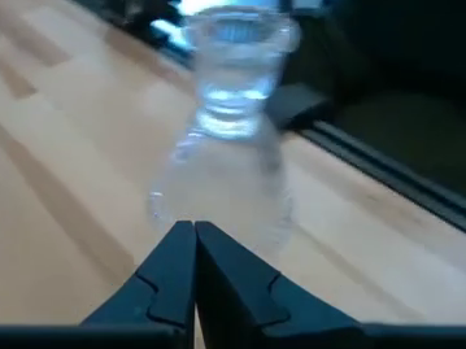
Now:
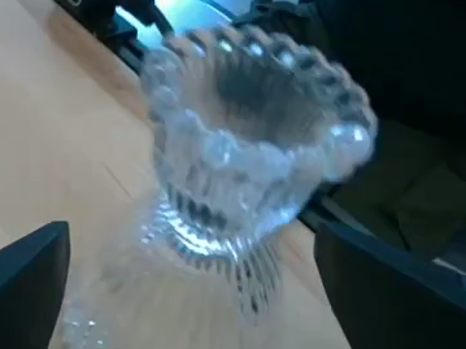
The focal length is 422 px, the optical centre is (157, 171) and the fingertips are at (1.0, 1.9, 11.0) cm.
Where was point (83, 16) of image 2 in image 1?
[132, 28]
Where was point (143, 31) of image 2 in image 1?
[175, 34]
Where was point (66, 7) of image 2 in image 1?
[120, 25]
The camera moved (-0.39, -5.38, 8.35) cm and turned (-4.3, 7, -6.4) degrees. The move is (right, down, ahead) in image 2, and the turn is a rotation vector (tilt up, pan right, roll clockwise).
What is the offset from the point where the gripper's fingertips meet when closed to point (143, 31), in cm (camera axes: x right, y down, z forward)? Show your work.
Same point in image 1: (175, 34)
Lens distortion: small
Without the rotation = (175, 34) rotated by (4.3, -7, 6.4) degrees = (141, -2)
Disparity in y = -2 - 31 = -33 px
Pixels from centre = -2 - 171 = -173 px
Depth = (focal length × move down - pixels from centre × move ahead) / disparity = (422 × (-5.38) - (-173) × 8.35) / (-33) = (-2270.36 - (-1444.55)) / (-33) = -825.81 / (-33) = 25.0 cm
Right of the camera = (x - centre x) × depth / focal length = (143 - 157) × 25.0 / 422 = -0.8 cm
Down from the camera = (y - centre y) × depth / focal length = (31 - 171) × 25.0 / 422 = -8.3 cm
Offset = (right, down, depth) - fingertips = (-0.8, -8.3, 25.0) - (1.0, 1.9, 11.0) = (-1.8, -10.2, 14.0) cm
Would the fingertips close on that exact spot? no
